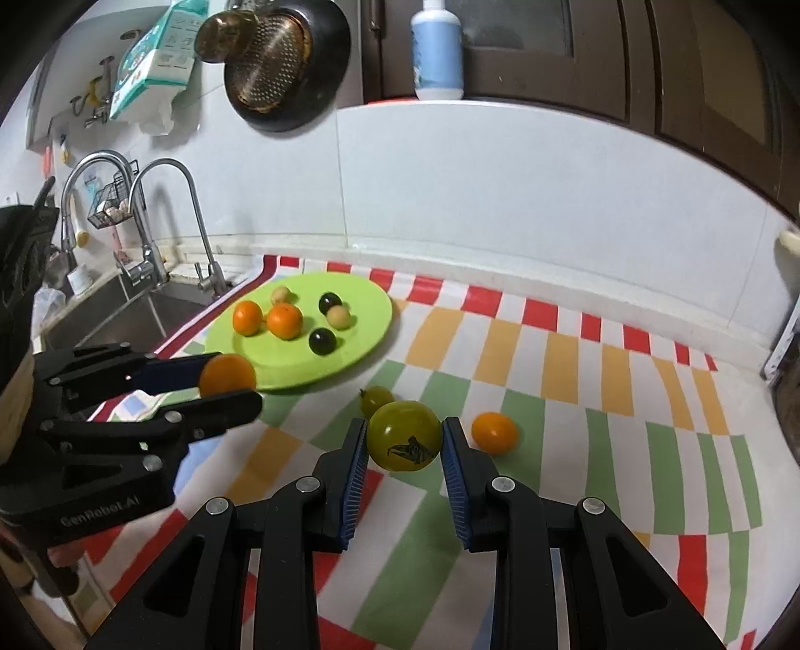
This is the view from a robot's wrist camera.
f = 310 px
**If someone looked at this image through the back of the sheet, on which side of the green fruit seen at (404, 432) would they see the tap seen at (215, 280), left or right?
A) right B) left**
A

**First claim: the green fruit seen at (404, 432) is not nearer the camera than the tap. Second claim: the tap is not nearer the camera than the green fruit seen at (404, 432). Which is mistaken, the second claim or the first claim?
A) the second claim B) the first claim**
B

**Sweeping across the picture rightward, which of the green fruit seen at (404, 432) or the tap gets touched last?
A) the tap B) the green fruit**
B

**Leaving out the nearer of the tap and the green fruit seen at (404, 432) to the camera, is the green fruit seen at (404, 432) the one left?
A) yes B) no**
B

